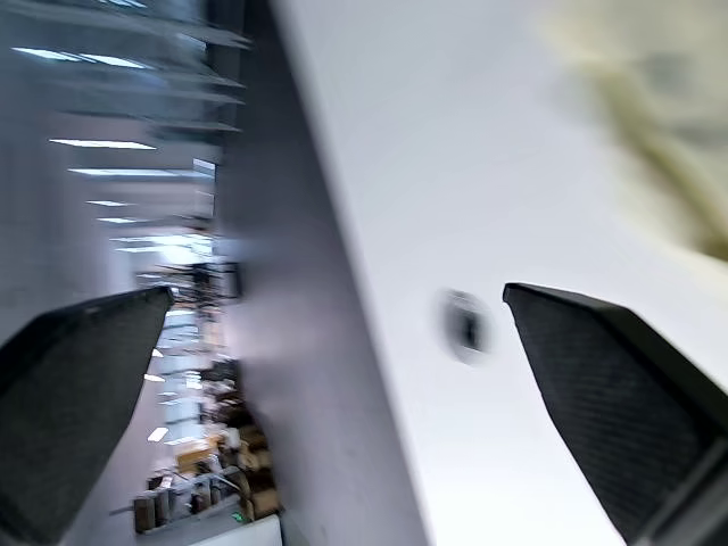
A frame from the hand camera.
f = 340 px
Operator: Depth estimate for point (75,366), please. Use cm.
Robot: 6.2 cm.
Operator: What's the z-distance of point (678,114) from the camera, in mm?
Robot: 160 mm.
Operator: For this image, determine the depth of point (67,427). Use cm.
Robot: 6.0 cm.
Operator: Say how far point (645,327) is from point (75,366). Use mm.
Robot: 103 mm.
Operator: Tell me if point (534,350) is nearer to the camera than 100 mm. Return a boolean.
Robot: True
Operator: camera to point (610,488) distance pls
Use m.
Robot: 0.060 m.
